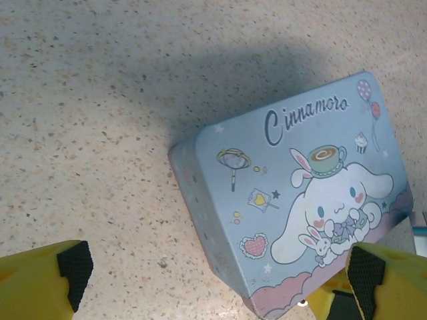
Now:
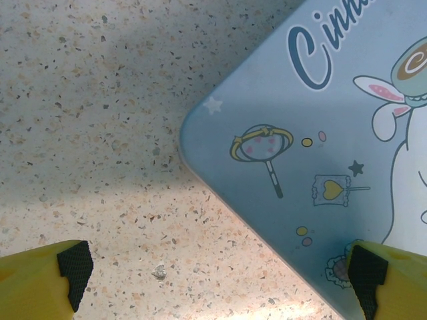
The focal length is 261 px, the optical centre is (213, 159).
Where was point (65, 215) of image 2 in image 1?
[99, 215]
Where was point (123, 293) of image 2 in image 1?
[135, 276]
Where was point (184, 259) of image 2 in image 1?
[181, 253]
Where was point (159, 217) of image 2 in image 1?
[166, 221]
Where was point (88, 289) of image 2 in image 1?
[110, 272]
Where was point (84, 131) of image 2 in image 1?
[120, 155]
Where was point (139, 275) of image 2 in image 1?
[148, 263]
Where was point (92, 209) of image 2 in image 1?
[120, 212]
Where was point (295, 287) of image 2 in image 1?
hidden
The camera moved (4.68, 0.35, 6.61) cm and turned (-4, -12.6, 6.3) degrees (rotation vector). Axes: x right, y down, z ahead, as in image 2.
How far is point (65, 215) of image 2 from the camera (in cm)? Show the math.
In image 1: (99, 215)
Lens distortion: small
With the camera's turn undone = (99, 215) rotated by (4, 12.6, -6.3) degrees = (168, 201)
Disparity in x = 168 − 65 = 103 px
Pixels from centre = 168 − 213 = -45 px
Depth = (focal length × move right − pixels from centre × move ahead) ÷ disparity = (261 × 4.68 − (-45) × 6.61) ÷ 103 = (1221.48 − (-297.45)) ÷ 103 = 1518.93 ÷ 103 = 14.7 cm
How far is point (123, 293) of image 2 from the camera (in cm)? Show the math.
In image 1: (135, 276)
Lens distortion: small
With the camera's turn undone = (135, 276) rotated by (4, 12.6, -6.3) degrees = (207, 255)
Disparity in x = 207 − 123 = 84 px
Pixels from centre = 207 − 213 = -6 px
Depth = (focal length × move right − pixels from centre × move ahead) ÷ disparity = (261 × 4.68 − (-6) × 6.61) ÷ 84 = (1221.48 − (-39.66)) ÷ 84 = 1261.14 ÷ 84 = 15.0 cm
